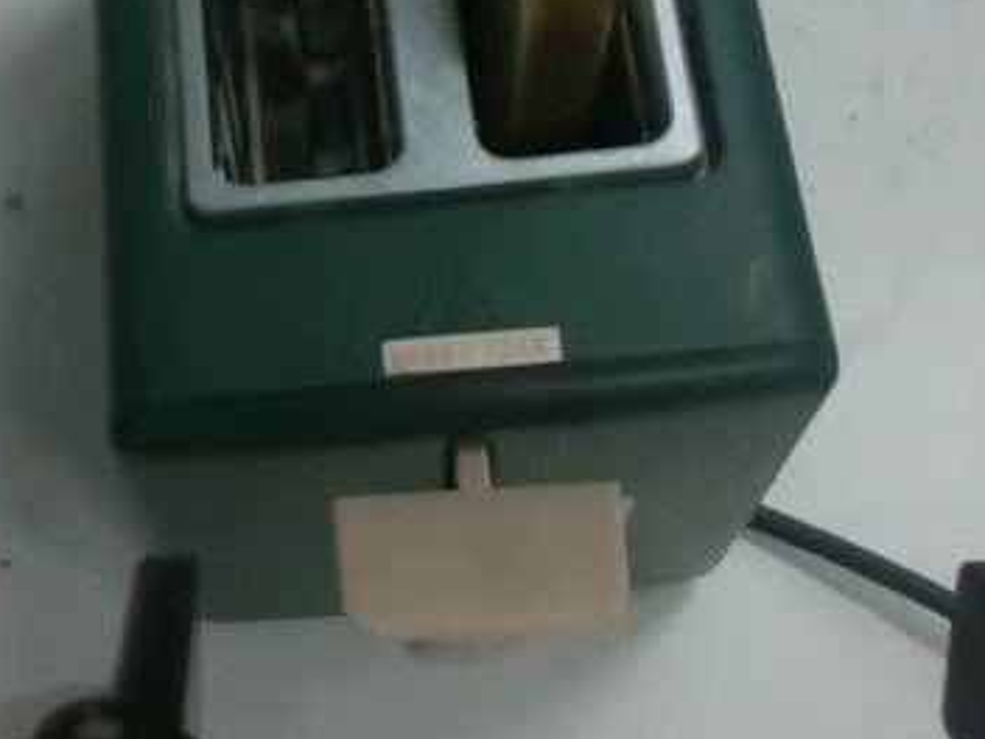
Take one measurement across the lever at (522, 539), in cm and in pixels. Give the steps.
Physical size: about 5.4 cm
Opposite edges: (336, 563), (625, 527)
Size in pixels = sqrt((625 - 336)^2 + (563 - 527)^2) = 291 px
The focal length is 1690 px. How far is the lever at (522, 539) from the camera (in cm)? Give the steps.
Distance = focal length * physical size / size in pixels = 1690 * 5.4 / 291 = 31.4 cm
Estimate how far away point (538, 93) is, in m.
0.329
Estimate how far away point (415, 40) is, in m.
0.317
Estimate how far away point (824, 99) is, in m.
0.489
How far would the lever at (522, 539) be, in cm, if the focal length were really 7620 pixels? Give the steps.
Distance = focal length * physical size / size in pixels = 7620 * 5.4 / 291 = 141.4 cm
